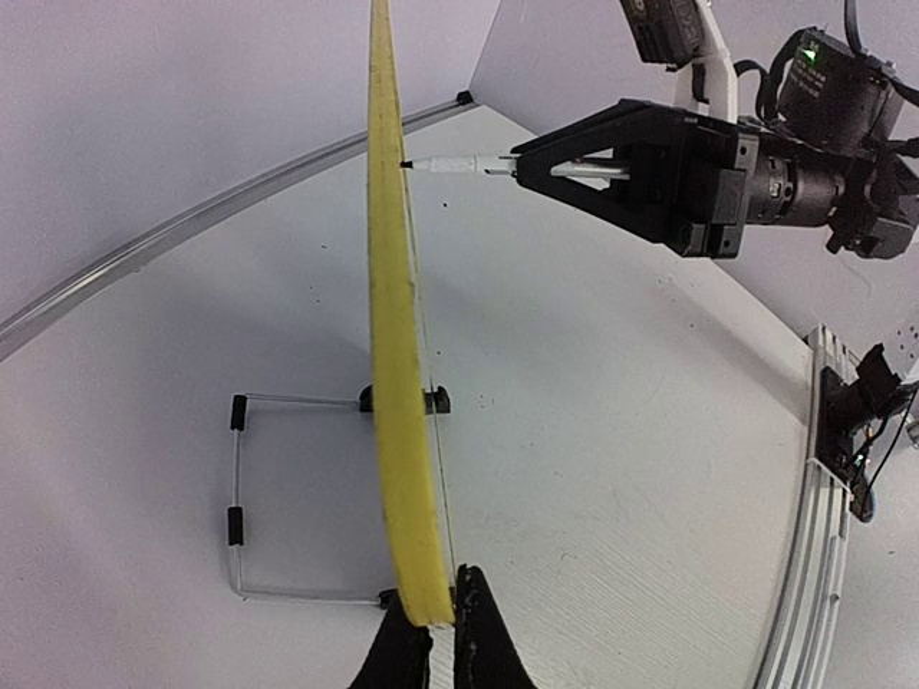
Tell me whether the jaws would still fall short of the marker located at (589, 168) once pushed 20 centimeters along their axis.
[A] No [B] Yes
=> [A] No
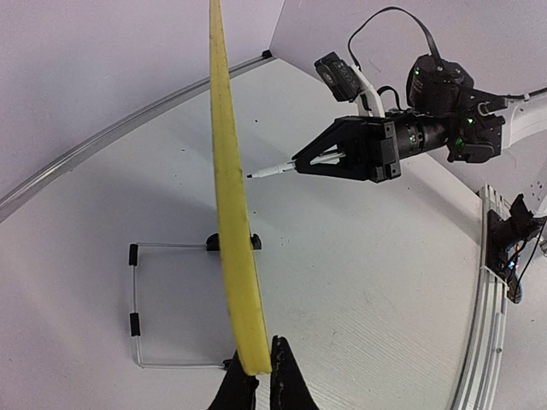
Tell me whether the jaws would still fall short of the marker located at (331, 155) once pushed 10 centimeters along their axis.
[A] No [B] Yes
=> [B] Yes
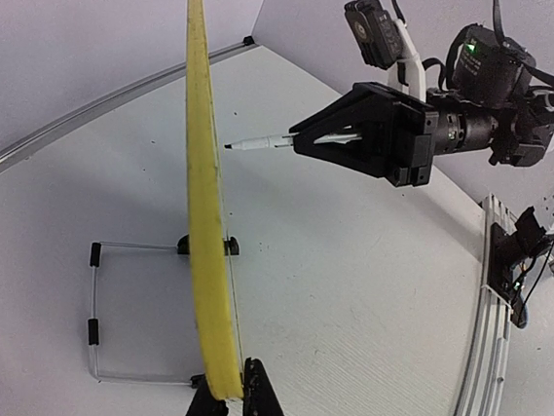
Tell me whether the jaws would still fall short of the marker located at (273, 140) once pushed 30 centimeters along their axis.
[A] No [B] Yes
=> [A] No
